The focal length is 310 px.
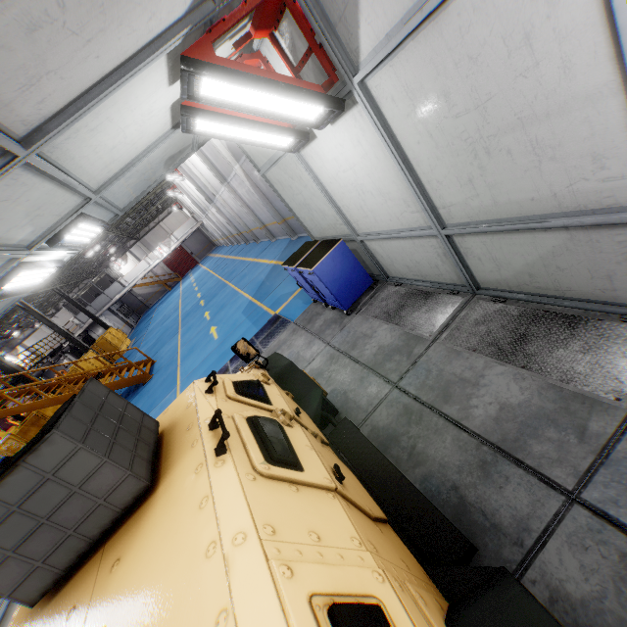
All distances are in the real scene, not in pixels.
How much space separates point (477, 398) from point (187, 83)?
13.7 feet

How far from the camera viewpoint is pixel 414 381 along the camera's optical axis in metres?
3.83

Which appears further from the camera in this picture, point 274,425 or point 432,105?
point 432,105

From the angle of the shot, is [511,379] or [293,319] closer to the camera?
[511,379]

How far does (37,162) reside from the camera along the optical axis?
2.42m

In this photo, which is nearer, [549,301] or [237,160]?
[549,301]

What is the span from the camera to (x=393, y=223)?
14.8 feet

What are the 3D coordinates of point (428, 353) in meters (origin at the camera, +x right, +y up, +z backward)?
(1.48, -0.51, -4.02)

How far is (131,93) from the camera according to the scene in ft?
9.00

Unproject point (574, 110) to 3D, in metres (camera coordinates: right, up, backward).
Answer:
(1.67, 1.30, -2.01)

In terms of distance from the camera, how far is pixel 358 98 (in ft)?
10.4

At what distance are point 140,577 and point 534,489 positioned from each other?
8.54ft

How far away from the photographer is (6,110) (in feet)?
6.09

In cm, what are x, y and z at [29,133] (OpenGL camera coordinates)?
(-197, 125, -218)

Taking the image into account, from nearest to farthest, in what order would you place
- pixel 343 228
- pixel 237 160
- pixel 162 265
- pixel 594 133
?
pixel 594 133
pixel 343 228
pixel 237 160
pixel 162 265

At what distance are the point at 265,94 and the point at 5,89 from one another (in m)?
2.09

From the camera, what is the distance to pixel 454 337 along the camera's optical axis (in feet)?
12.9

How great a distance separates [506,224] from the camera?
3.02m

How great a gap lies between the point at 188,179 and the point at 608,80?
26132 millimetres

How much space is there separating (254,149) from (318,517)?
20.9 feet

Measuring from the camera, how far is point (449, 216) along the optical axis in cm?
356

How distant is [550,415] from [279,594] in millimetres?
2724

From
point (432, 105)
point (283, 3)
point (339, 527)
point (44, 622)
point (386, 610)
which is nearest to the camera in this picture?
point (386, 610)
